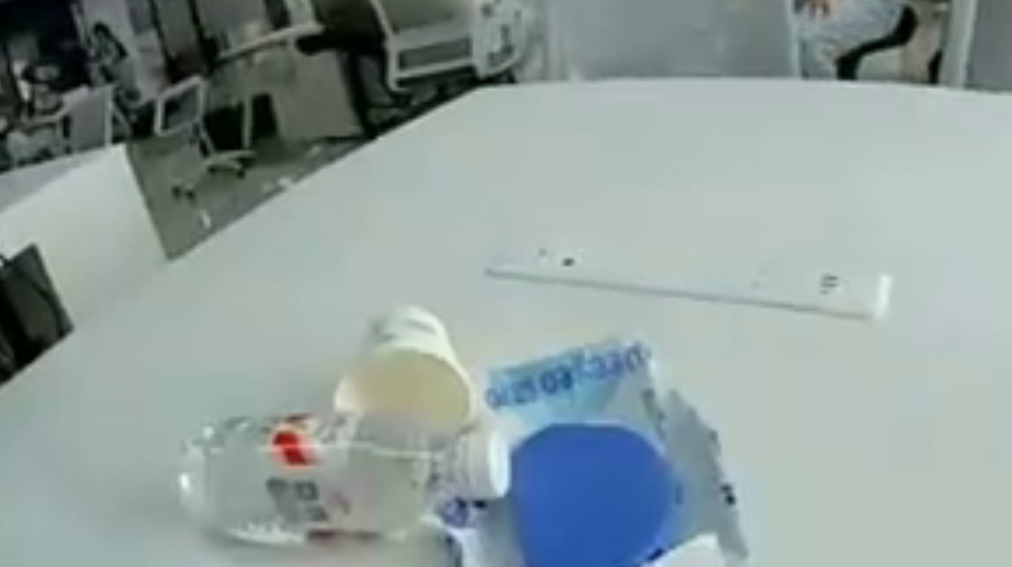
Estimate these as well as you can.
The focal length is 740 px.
> Verify: width of the bottle at <281, 474> > 10 centimeters?
no
